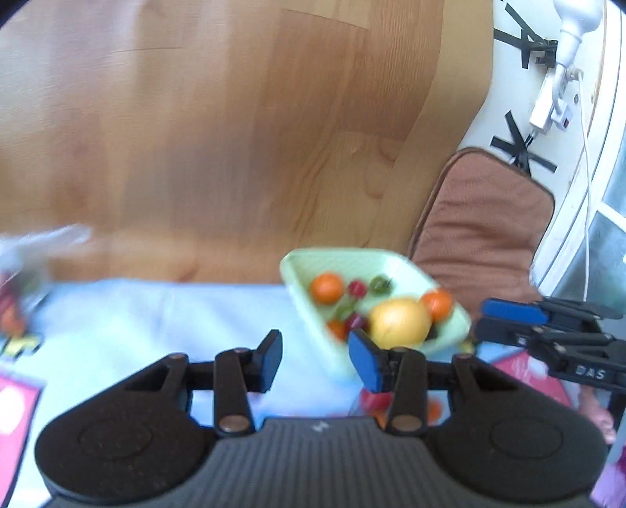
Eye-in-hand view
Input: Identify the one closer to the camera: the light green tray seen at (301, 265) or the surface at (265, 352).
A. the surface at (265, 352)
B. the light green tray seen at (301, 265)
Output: A.
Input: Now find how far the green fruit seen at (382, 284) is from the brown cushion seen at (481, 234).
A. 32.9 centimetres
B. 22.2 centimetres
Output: B.
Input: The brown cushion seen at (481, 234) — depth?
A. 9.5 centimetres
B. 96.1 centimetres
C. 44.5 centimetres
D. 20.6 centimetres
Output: C.
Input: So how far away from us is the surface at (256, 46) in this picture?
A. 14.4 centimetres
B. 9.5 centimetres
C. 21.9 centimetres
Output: C.
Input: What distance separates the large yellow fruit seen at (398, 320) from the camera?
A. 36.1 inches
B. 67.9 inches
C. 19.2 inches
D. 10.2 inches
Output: D.
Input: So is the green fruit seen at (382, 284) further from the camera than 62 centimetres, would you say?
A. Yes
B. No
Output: B.
